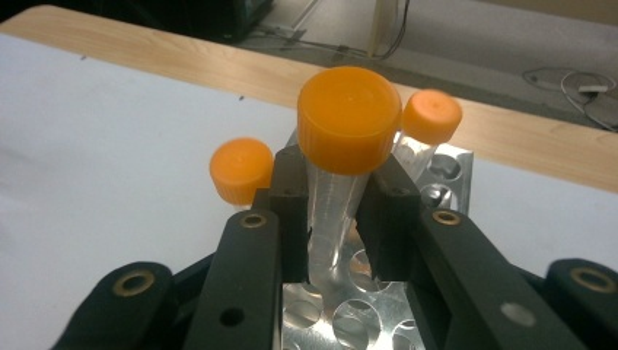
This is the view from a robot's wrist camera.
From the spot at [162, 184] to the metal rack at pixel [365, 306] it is 0.19 metres.
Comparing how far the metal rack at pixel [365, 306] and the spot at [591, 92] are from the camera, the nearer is the metal rack at pixel [365, 306].
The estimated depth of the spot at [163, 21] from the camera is 1.38 metres.
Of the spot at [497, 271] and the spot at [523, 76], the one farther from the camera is the spot at [523, 76].
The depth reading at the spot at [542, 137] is 0.31 metres.
